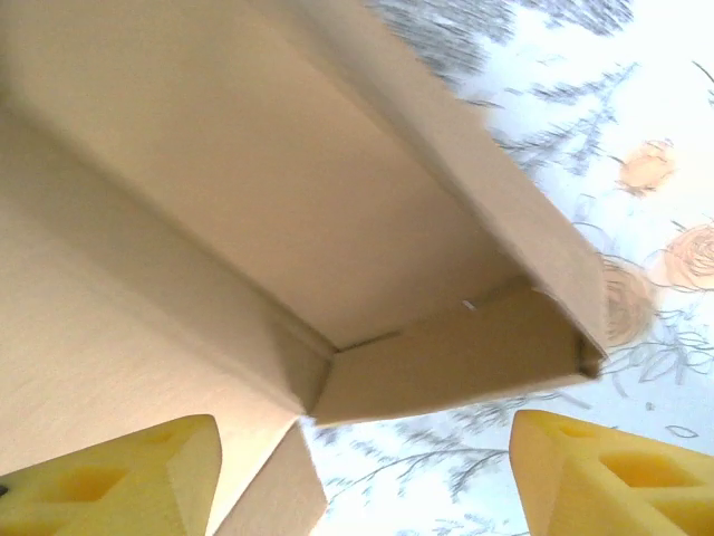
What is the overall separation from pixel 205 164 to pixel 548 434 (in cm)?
14.8

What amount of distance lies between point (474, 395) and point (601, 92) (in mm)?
118

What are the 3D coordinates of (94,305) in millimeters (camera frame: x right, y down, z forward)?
(-113, 16, 184)

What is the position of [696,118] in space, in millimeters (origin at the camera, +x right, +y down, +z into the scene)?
(115, -51, 147)

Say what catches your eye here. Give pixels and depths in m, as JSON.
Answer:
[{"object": "box", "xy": [279, 223], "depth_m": 0.177}]

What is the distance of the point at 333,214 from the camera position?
0.163 metres

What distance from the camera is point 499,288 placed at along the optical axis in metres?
0.156

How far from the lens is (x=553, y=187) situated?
0.171 m

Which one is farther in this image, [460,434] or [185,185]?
[460,434]

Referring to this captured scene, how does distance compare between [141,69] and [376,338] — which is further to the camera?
[376,338]

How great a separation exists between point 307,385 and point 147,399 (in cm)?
7.2

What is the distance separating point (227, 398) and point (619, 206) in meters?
0.186

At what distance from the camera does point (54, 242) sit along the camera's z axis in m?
0.180

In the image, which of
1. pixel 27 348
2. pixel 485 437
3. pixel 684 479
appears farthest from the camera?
pixel 485 437

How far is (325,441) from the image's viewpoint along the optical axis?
25.3 cm

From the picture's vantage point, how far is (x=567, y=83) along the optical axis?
16.0 cm

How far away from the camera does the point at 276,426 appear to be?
8.32 inches

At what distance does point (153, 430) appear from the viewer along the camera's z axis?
0.082 meters
